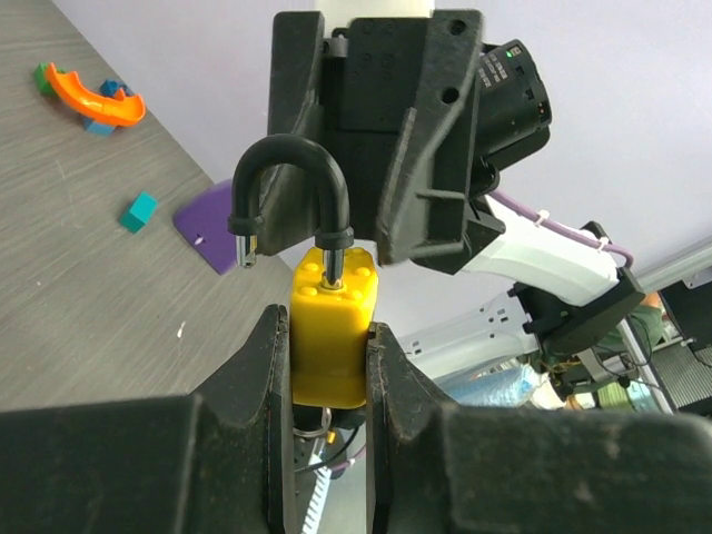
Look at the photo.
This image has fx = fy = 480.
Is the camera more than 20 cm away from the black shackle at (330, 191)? nope
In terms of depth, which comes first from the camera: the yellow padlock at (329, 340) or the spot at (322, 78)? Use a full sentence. The nearer to the camera, of the yellow padlock at (329, 340) and the spot at (322, 78), is the yellow padlock at (329, 340).
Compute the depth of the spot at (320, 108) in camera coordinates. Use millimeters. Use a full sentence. The camera sees the spot at (320, 108) at a depth of 214 mm.
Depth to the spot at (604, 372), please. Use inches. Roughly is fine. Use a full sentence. From the viewpoint of this photo, the spot at (604, 372) is 39 in away.
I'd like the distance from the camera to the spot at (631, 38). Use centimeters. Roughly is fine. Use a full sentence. The spot at (631, 38) sits 65 cm from the camera.
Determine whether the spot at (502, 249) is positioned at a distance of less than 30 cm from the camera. nope
